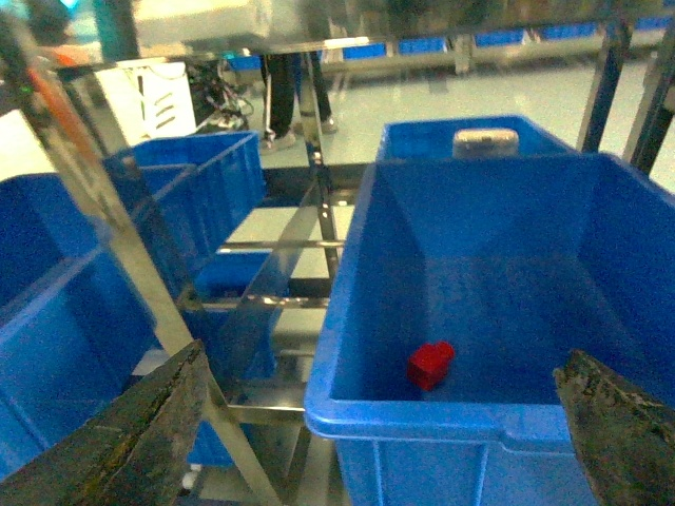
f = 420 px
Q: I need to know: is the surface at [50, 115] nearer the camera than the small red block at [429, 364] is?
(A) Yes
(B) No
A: (A) Yes
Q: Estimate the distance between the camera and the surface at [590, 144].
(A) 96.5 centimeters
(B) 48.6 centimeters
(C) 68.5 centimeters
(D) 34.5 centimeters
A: (A) 96.5 centimeters
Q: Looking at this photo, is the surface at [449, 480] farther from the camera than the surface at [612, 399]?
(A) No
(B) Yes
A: (B) Yes
